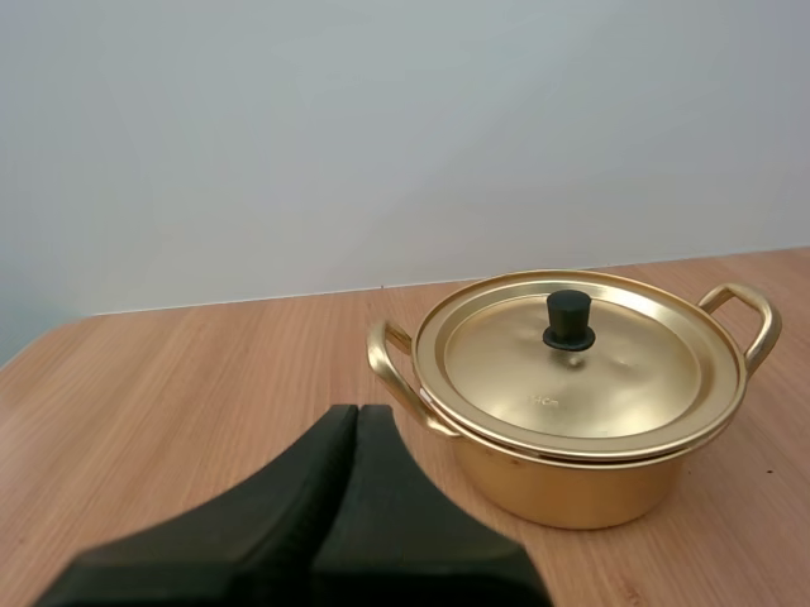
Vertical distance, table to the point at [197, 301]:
0 mm
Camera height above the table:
231 mm
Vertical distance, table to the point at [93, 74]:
220 mm
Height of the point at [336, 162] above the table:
129 mm
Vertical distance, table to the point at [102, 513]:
0 mm
